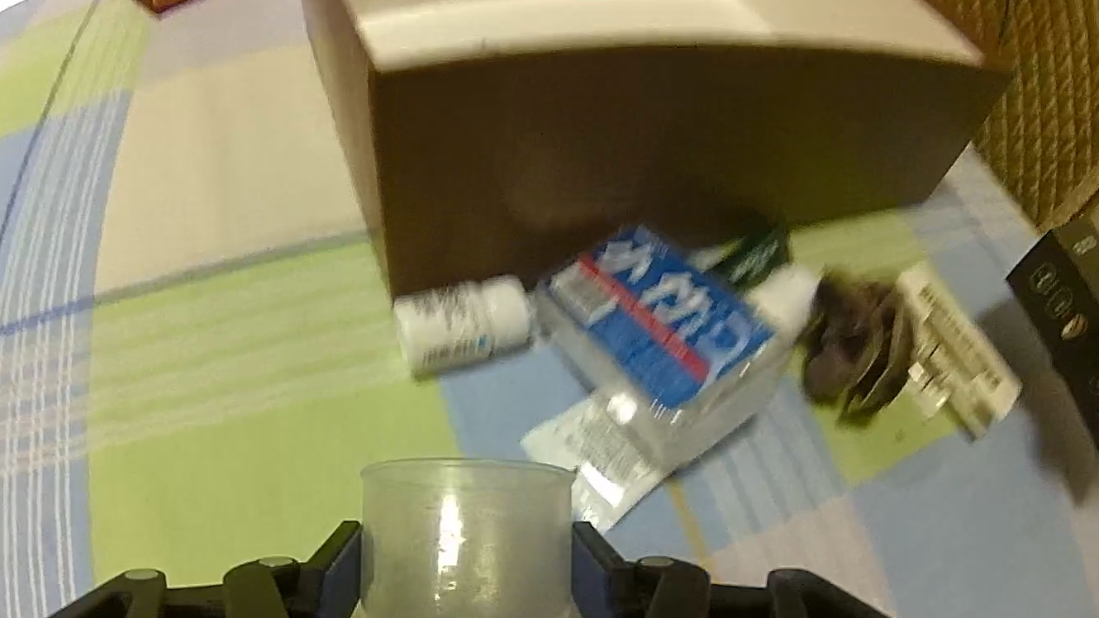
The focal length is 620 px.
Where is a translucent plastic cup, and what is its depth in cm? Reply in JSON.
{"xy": [463, 569], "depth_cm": 11.8}
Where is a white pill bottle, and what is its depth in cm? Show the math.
Pixel: (463, 338)
Edge pixels: (399, 340), (534, 310)
Size in pixels = √((534 − 399)² + (340 − 310)²) = 138 px
True size ≈ 5.2 cm
Depth = focal length × true size / size in pixels = 620 × 5.2 / 138 = 23.4 cm
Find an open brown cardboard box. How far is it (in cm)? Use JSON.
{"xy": [673, 131], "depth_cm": 19.0}
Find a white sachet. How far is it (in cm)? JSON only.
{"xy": [591, 453], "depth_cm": 21.9}
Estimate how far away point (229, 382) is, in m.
0.233
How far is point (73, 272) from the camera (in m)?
0.256
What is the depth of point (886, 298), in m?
0.203
